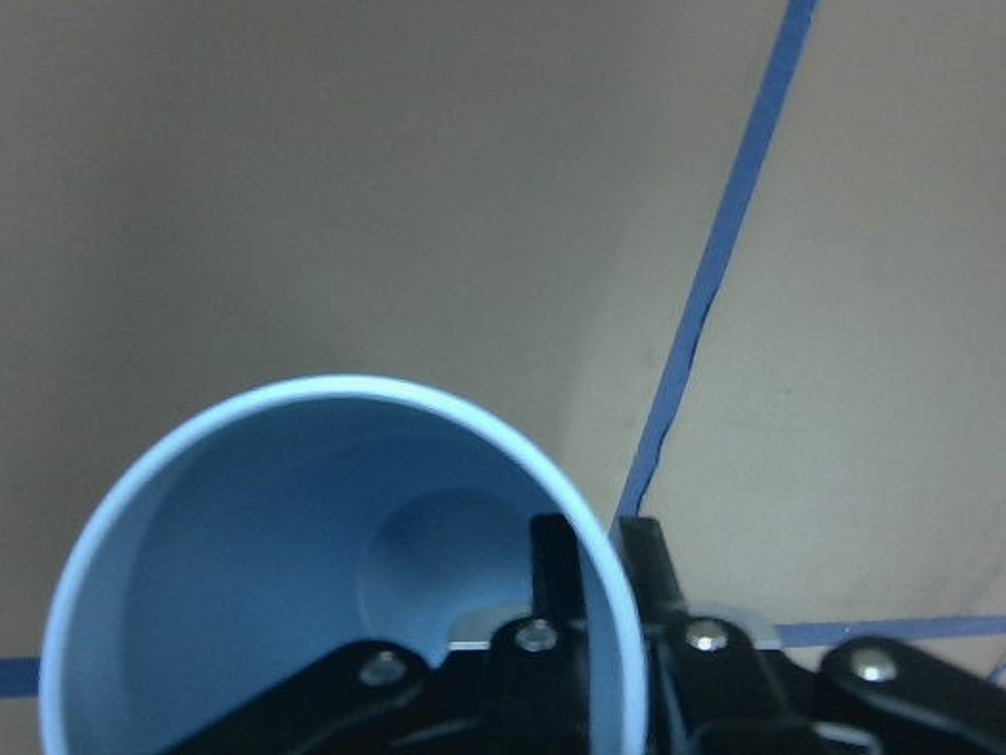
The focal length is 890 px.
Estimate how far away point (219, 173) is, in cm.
17.7
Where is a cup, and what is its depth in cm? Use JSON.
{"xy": [319, 512], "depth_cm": 18.7}
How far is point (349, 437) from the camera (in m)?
0.174
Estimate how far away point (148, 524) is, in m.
0.147
